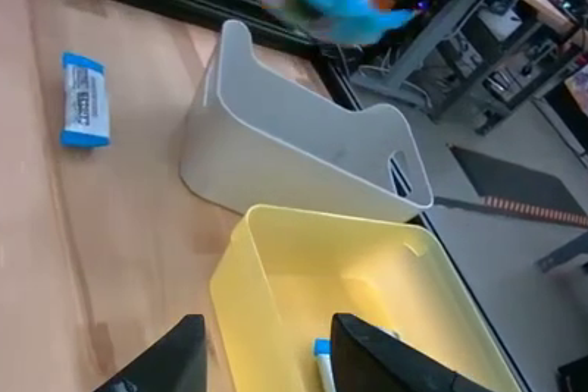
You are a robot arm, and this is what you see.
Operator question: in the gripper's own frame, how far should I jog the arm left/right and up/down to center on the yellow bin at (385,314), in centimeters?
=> 11.5 cm to the right and 12.9 cm down
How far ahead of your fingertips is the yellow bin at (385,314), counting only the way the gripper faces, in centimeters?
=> 26.3 cm
